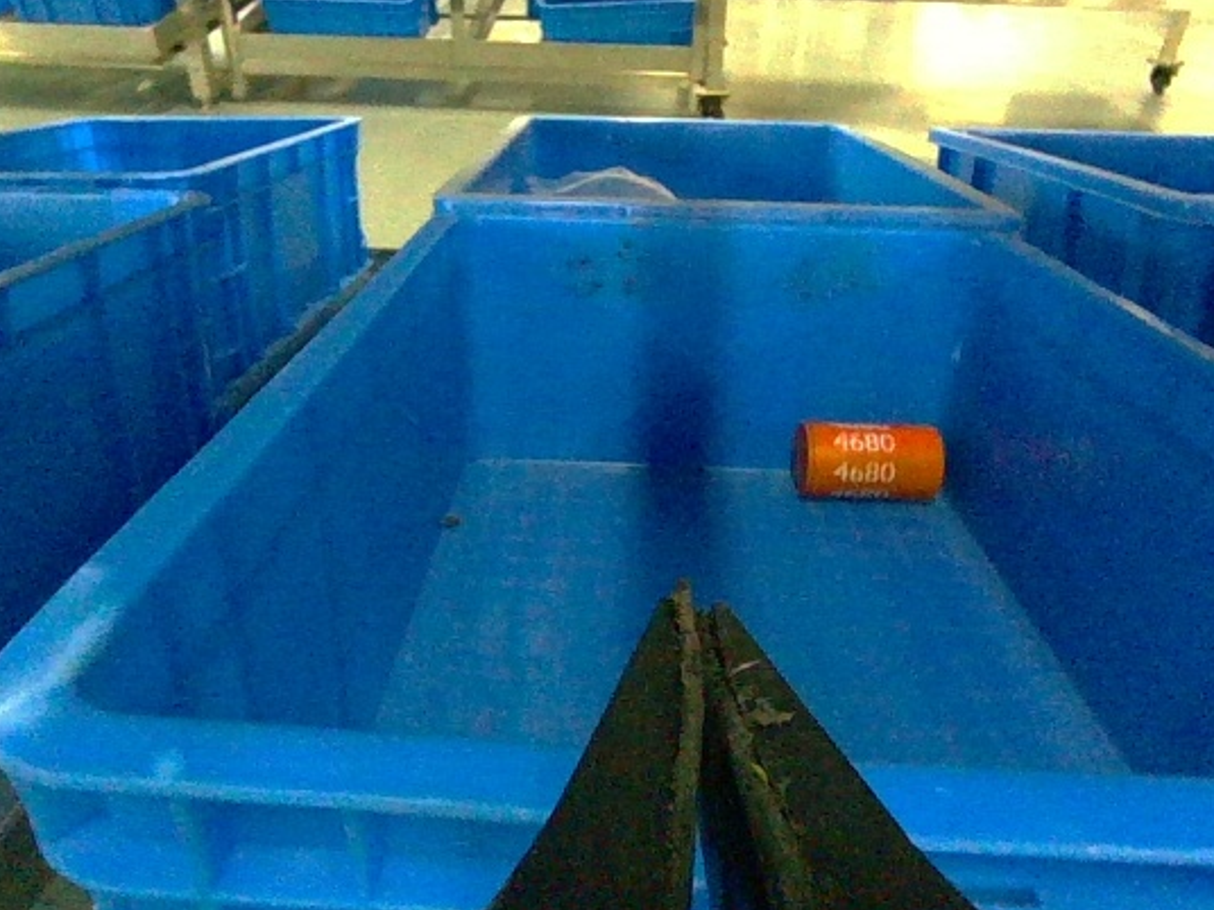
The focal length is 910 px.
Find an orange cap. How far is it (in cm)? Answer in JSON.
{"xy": [866, 460], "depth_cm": 51.8}
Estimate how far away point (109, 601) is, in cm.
17.4
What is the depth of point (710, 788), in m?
0.082
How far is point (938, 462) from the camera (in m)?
0.519
